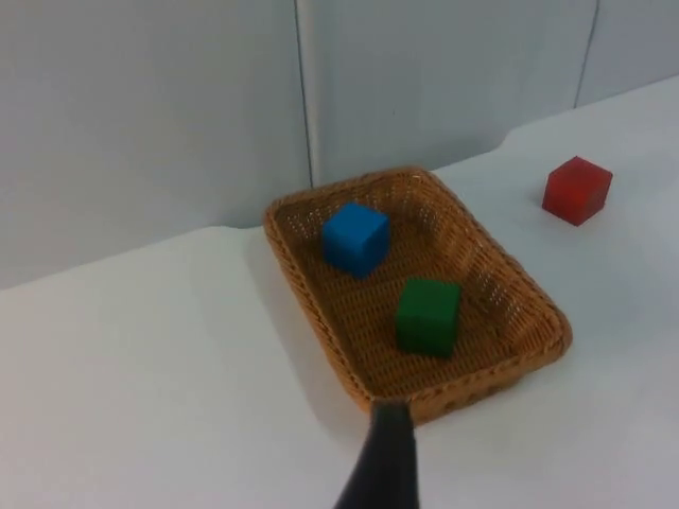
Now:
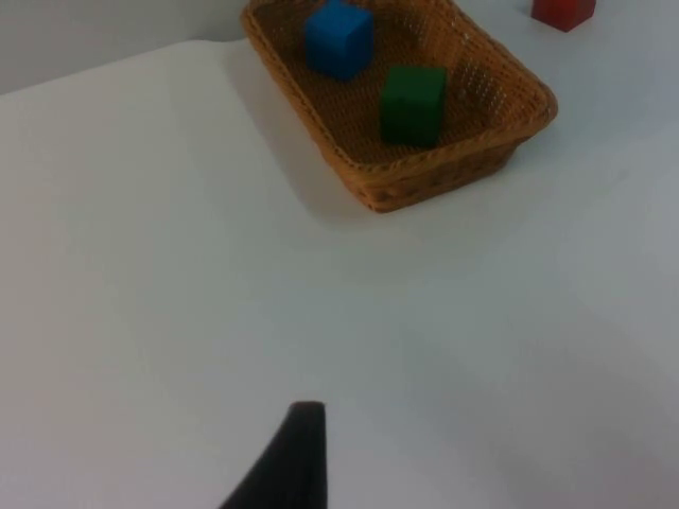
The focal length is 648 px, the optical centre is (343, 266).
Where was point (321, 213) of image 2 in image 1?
[336, 430]
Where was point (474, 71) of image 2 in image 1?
[488, 279]
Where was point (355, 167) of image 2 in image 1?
[371, 400]
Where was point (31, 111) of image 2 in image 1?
[55, 303]
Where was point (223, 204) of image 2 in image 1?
[237, 416]
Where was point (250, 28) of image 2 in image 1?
[271, 232]
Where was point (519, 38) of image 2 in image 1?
[531, 231]
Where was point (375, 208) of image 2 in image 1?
hidden
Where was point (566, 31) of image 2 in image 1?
[576, 225]
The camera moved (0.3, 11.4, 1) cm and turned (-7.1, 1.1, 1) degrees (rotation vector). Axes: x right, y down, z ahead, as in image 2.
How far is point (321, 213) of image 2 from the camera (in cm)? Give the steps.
In image 1: (336, 430)
Lens distortion: small
With the camera's turn undone = (336, 430) rotated by (7.1, -1.1, -1) degrees = (326, 347)
Disparity in y = 347 - 213 = 134 px
Pixels from centre = 347 - 266 = 81 px
Depth = (focal length · move down - pixels from centre · move ahead) / disparity = (648 · 11.4 - 81 · 1) / 134 = (7387.2 - 81) / 134 = 7306.2 / 134 = 54.5 cm
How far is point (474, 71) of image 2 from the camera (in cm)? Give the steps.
In image 1: (488, 279)
Lens distortion: small
With the camera's turn undone = (488, 279) rotated by (7.1, -1.1, -1) degrees = (475, 196)
Disparity in y = 196 - 71 = 125 px
Pixels from centre = 196 - 266 = -70 px
Depth = (focal length · move down - pixels from centre · move ahead) / disparity = (648 · 11.4 - (-70) · 1) / 125 = (7387.2 - (-70)) / 125 = 7457.2 / 125 = 59.7 cm
